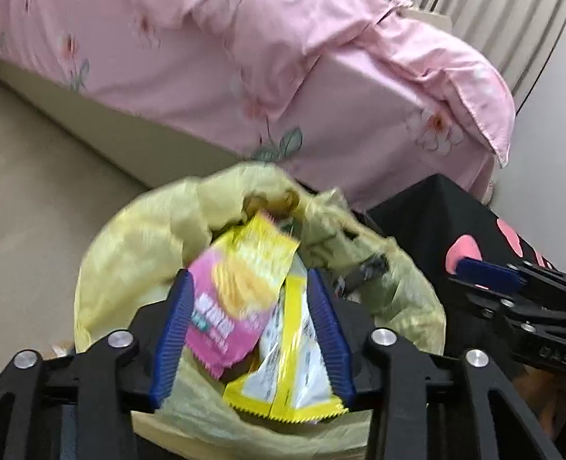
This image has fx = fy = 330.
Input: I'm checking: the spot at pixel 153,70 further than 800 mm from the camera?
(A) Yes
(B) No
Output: (B)
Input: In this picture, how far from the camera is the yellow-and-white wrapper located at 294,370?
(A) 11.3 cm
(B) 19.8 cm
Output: (B)
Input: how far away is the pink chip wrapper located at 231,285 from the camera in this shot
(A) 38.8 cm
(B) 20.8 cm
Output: (B)
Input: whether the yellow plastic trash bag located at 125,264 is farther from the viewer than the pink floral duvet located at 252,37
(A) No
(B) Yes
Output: (A)
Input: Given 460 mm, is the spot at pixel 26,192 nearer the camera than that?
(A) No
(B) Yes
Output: (A)
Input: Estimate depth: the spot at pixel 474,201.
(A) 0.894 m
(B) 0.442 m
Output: (B)
